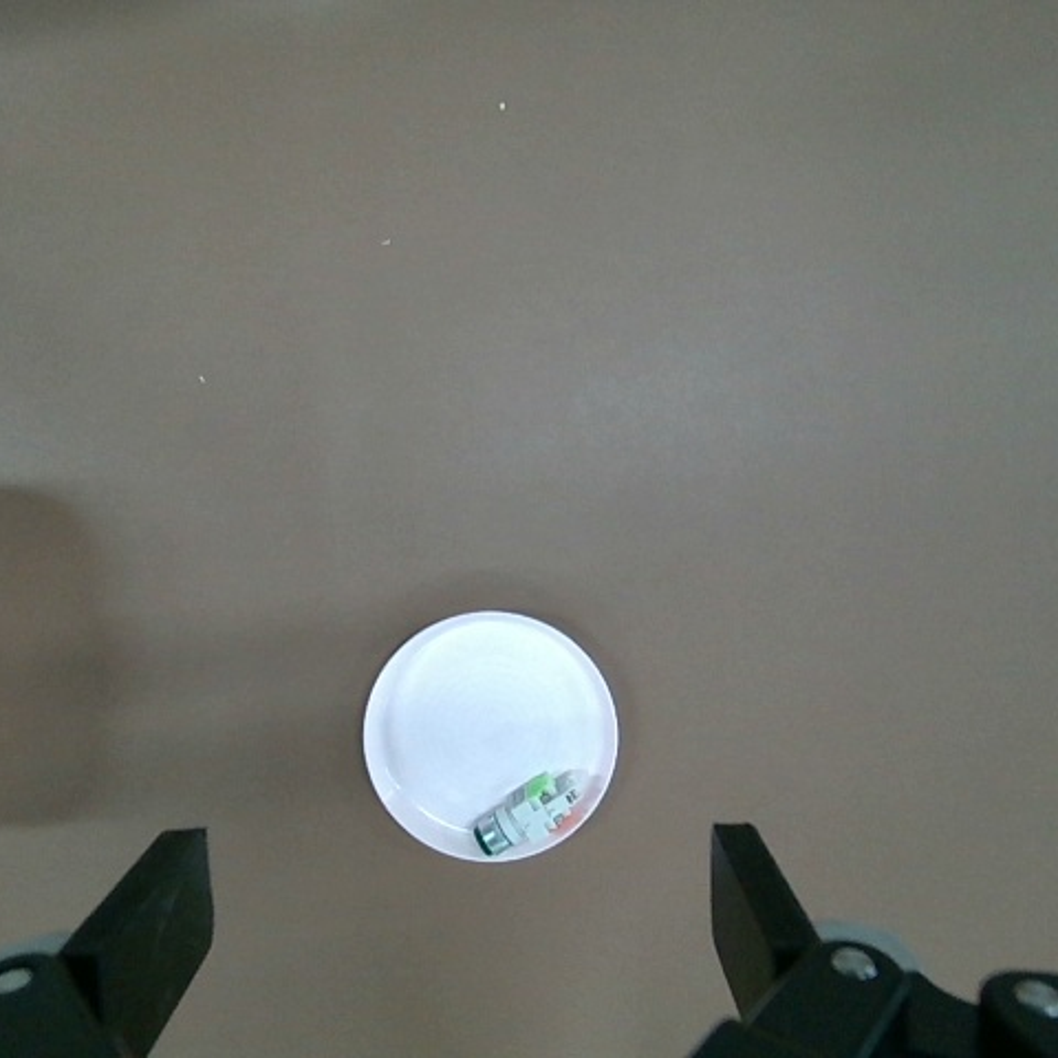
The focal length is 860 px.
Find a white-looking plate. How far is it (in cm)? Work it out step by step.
Pixel: (490, 699)
Opposite edges: (364, 736), (616, 736)
Span in pixels = 616 − 364 = 252 px
Physical span ≈ 18.4 cm
Distance from the camera = focal length × physical span / span in pixels = 860 × 18.4 / 252 = 62.8 cm
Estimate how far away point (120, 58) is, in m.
0.611
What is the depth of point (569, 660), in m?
0.625
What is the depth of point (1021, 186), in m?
0.614
